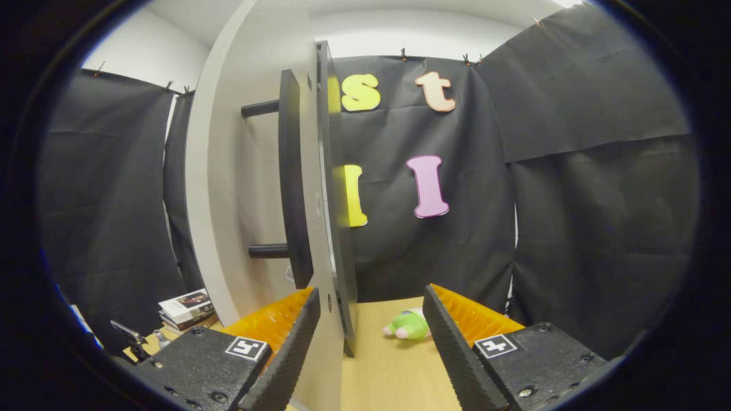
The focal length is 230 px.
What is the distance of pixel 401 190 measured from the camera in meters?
0.919

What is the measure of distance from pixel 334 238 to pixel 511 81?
1.021 meters

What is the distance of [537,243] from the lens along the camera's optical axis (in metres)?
0.744

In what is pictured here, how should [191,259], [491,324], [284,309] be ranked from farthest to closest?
[191,259] → [284,309] → [491,324]

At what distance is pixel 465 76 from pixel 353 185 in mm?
853

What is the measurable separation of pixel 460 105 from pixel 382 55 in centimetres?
51.1

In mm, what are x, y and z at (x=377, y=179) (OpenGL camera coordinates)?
(49, 125, -922)

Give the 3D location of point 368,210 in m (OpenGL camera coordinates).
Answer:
(0.014, -0.023, -0.920)

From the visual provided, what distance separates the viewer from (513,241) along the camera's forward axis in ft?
2.920

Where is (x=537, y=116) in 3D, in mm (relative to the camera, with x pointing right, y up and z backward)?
(671, 392, -608)

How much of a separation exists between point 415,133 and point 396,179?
0.820ft

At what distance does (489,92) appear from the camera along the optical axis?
32.79 inches

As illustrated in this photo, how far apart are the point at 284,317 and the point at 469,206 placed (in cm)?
94.9

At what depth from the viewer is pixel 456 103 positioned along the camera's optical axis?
2.908ft

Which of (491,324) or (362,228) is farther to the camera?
(362,228)

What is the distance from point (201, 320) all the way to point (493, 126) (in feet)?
4.934

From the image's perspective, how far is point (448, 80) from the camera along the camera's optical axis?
2.912 feet

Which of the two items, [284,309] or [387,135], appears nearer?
[284,309]

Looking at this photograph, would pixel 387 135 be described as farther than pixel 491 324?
Yes

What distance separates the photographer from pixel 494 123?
851mm

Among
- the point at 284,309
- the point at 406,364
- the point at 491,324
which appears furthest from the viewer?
the point at 406,364

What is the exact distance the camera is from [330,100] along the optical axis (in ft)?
1.376

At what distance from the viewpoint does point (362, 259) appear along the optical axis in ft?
3.045
